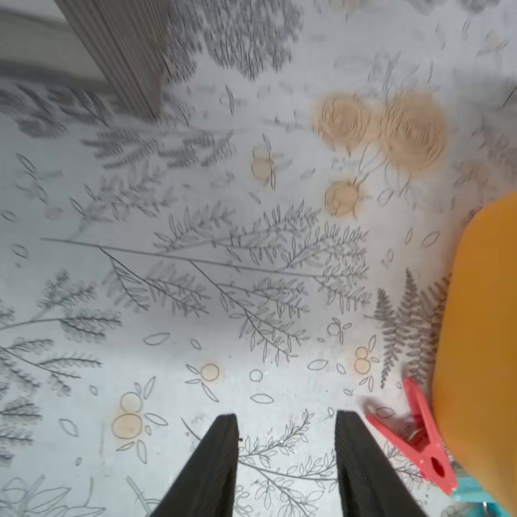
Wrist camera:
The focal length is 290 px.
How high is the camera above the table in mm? ~146mm
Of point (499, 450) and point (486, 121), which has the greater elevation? Point (499, 450)
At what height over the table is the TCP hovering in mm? ~50mm
